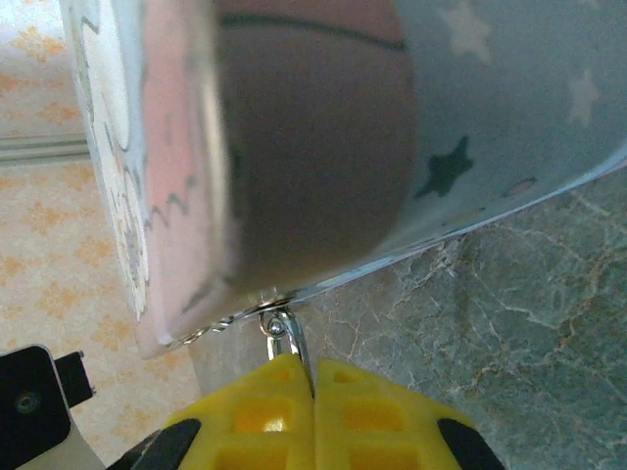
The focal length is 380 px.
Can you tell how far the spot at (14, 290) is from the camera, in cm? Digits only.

58

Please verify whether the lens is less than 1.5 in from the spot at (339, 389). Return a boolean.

false

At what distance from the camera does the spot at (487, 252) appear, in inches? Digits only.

4

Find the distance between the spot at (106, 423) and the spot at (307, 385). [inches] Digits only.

25

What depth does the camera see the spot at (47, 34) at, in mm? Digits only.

479

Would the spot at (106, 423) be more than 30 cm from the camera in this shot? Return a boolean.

true

